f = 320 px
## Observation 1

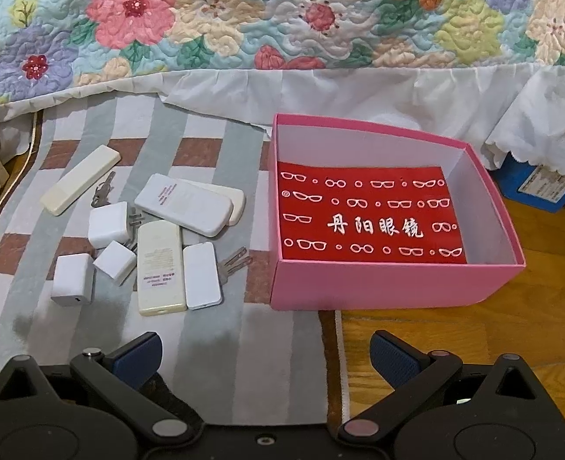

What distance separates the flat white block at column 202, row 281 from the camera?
Approx. 35.1 cm
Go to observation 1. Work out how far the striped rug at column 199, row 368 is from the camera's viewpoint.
Approx. 30.9 cm
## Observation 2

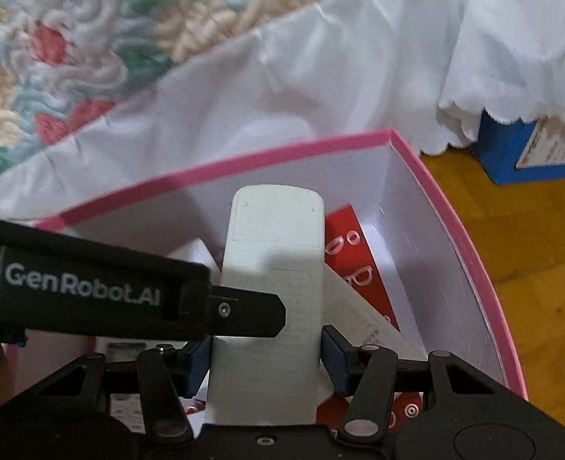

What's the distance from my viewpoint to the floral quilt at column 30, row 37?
Approx. 16.6 cm
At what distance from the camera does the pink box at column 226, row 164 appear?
Approx. 21.2 cm
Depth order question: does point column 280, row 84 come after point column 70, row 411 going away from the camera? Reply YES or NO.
YES
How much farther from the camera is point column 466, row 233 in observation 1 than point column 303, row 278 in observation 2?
26.7 cm
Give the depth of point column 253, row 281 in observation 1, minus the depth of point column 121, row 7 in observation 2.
20.2 cm
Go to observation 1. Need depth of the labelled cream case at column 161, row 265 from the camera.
Approx. 35.5 cm
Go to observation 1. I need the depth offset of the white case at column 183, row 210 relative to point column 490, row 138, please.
Approx. -10.0 cm
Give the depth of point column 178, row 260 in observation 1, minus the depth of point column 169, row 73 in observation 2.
11.7 cm
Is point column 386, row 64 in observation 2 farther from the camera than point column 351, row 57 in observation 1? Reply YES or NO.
NO
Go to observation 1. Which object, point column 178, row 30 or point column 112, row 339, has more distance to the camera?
Point column 178, row 30
